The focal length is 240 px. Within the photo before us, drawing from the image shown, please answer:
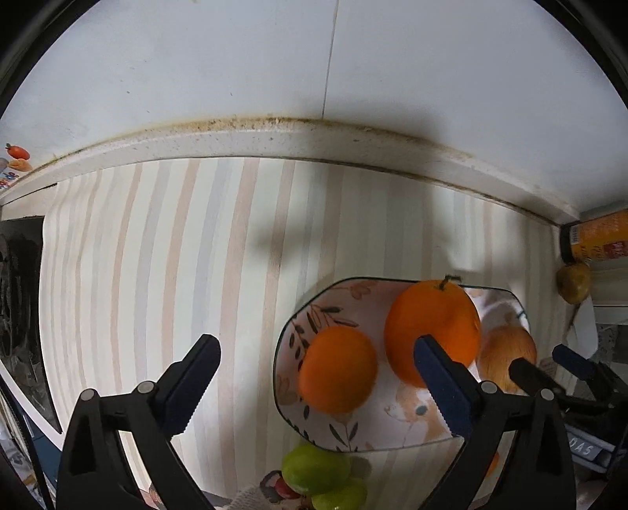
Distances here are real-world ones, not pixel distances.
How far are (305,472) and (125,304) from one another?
0.763ft

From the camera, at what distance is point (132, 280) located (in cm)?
19.3

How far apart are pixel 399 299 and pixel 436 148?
142 millimetres

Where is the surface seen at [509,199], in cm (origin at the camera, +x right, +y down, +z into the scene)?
(23.6, -8.4, 21.9)

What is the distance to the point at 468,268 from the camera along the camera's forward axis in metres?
0.214

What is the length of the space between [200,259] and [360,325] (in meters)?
0.150

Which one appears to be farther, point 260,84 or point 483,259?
point 483,259

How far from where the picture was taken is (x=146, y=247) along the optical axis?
7.76 inches

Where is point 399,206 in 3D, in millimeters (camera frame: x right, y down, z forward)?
(78, -58, 215)

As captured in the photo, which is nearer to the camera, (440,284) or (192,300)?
(440,284)

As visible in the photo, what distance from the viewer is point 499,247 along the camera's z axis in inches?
8.66

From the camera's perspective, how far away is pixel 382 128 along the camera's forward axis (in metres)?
0.175

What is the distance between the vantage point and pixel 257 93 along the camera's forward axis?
0.470 ft

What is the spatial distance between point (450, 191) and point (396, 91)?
5.23 inches

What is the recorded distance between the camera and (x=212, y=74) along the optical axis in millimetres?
118

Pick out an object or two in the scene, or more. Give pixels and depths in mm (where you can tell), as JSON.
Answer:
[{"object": "apple", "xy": [506, 349], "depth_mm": 149}, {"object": "plate", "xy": [287, 341], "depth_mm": 171}, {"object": "smaller orange", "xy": [338, 369]}, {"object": "large orange", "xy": [432, 330]}, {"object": "striped tabletop", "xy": [177, 243], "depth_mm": 200}]

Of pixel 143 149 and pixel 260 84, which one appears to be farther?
pixel 143 149

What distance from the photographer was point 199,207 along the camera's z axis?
204 millimetres
